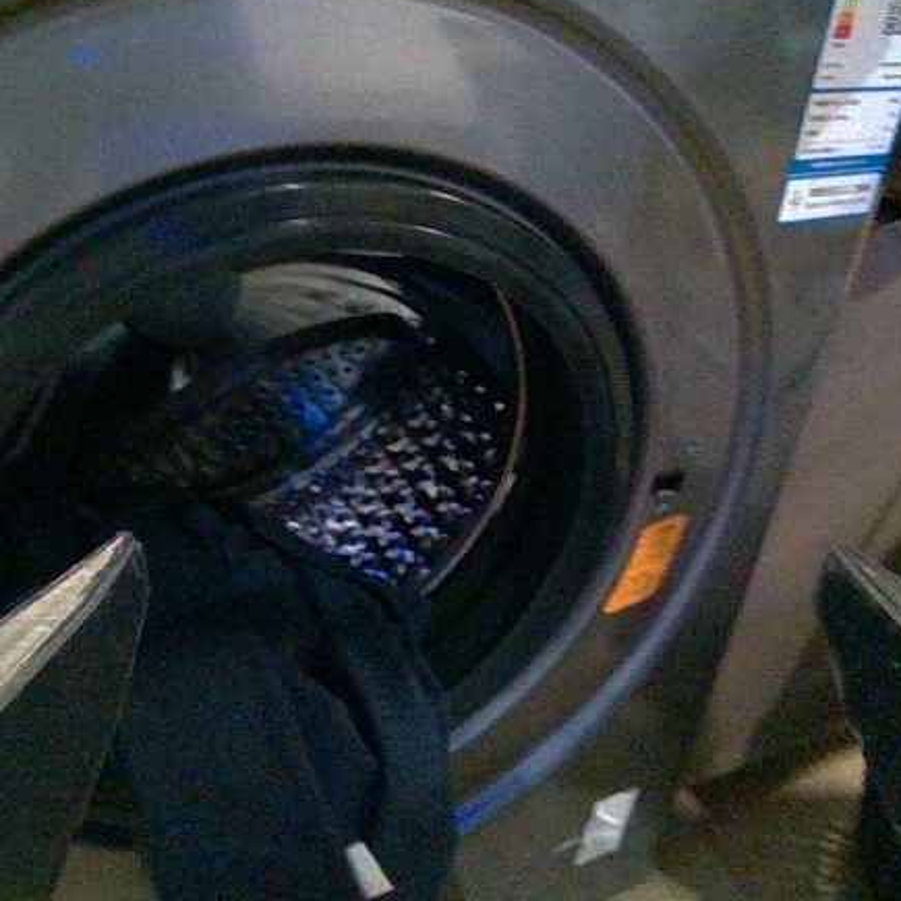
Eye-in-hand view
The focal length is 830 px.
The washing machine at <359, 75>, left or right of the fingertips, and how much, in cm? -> left 2.2 cm
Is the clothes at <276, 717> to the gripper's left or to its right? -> left
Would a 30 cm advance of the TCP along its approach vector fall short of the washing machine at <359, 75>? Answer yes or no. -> no
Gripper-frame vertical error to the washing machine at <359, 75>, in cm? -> up 2.9 cm
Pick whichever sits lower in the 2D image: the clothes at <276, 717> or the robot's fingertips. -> the clothes at <276, 717>
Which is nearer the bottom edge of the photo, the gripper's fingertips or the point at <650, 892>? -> the point at <650, 892>
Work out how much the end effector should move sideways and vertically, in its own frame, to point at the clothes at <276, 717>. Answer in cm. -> left 7.3 cm / down 28.8 cm
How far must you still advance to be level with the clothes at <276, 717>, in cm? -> 21.7 cm
